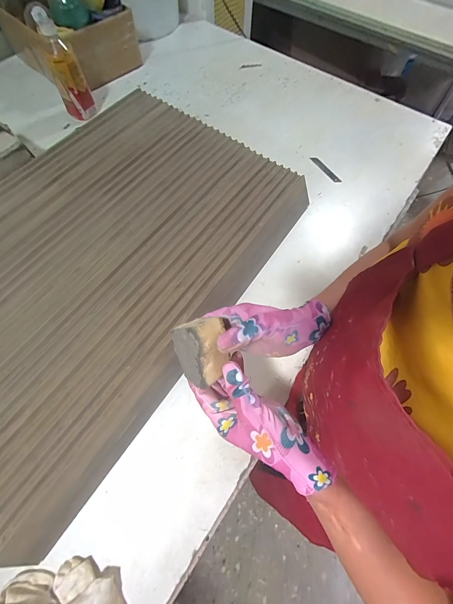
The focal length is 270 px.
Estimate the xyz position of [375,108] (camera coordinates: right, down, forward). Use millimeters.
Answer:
(435, -564, 794)

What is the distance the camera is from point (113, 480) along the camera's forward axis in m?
0.41

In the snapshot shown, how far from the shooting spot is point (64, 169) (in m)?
0.57

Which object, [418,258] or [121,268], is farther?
[121,268]

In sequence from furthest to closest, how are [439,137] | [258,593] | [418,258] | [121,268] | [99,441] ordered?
1. [258,593]
2. [439,137]
3. [121,268]
4. [99,441]
5. [418,258]

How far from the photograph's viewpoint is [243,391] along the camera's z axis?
27.5 cm

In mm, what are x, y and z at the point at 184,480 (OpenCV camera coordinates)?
(-63, 266, 407)

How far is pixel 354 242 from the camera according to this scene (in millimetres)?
606

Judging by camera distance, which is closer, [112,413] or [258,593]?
[112,413]

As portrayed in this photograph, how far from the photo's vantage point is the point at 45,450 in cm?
35.9

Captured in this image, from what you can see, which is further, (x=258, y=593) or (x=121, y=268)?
(x=258, y=593)

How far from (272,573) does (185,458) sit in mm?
1041

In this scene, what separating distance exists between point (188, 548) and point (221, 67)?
3.873 feet

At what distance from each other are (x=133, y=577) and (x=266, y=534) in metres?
0.95

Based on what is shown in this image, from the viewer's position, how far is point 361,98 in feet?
2.70

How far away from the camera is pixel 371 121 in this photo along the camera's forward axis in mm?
779

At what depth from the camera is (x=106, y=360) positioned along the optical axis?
41.1 cm

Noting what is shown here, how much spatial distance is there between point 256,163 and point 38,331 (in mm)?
524

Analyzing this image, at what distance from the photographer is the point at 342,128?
0.77 metres

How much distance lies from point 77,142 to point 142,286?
403 millimetres

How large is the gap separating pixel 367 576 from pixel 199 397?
0.21m

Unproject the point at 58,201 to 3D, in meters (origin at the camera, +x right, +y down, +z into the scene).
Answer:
(-0.329, -0.197, 0.535)

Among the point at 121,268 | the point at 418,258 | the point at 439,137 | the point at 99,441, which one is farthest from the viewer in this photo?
the point at 439,137
